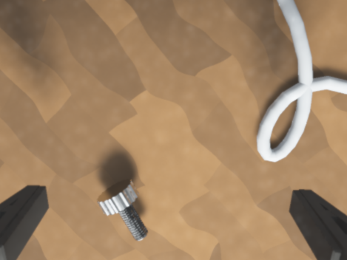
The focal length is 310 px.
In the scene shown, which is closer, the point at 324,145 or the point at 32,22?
the point at 32,22

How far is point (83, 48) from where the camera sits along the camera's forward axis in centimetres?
14.6

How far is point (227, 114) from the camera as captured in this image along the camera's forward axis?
0.158m

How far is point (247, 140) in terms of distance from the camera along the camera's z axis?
0.161 m

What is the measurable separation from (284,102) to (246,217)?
6.5cm

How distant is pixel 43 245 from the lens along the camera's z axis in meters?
0.165

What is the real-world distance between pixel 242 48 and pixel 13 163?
126 mm

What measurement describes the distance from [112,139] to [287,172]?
0.094m

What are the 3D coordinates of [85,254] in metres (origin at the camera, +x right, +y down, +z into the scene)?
(-0.047, 0.067, 0.168)

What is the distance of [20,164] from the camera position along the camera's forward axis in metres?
0.156

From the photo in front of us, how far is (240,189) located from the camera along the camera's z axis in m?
0.167

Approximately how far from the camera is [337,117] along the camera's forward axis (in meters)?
0.162

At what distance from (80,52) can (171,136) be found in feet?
0.194

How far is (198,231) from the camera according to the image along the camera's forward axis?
6.69 inches

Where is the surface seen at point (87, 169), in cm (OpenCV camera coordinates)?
(-4.4, 2.0, 15.8)
